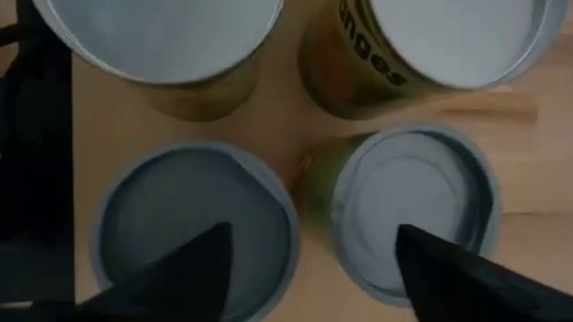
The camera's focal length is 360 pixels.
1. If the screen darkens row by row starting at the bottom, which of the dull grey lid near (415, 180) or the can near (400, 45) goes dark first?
the dull grey lid
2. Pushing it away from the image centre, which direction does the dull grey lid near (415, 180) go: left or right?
right
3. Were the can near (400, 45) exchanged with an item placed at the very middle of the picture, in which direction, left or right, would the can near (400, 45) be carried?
left
